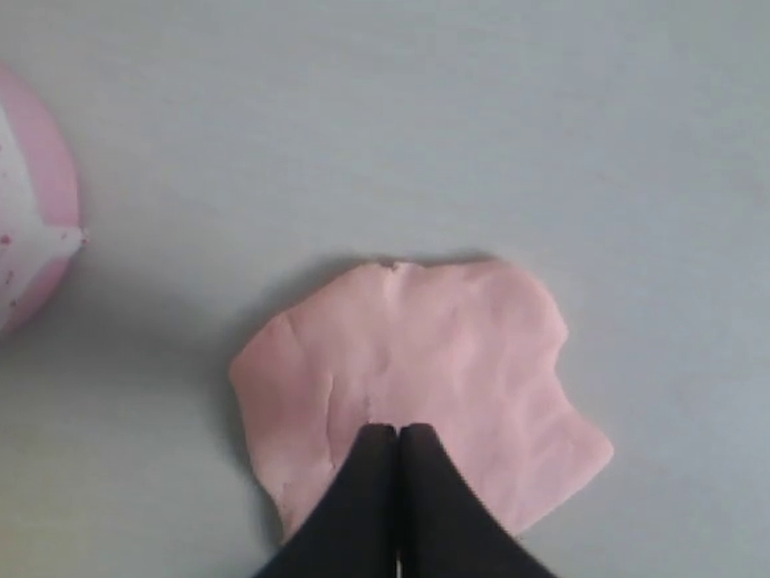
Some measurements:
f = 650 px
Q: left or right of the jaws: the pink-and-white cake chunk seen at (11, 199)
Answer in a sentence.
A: Horizontally, the pink-and-white cake chunk seen at (11, 199) is offset from the gripper to the left.
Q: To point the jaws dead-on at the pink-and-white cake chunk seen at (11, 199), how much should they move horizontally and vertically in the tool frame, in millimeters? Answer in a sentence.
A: Aligning the claw with the pink-and-white cake chunk seen at (11, 199) in the tool frame takes 68 millimeters to the left and 48 millimeters up.
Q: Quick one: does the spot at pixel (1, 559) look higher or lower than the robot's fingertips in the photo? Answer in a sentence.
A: The spot at pixel (1, 559) is lower in the photo.
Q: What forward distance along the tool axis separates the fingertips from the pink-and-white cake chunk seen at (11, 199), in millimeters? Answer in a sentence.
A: The fingertips would come level with the pink-and-white cake chunk seen at (11, 199) after a forward move of 14 millimeters.
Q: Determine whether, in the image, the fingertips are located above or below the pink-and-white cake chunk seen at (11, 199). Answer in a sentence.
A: The fingertips appear below the pink-and-white cake chunk seen at (11, 199) in the image.
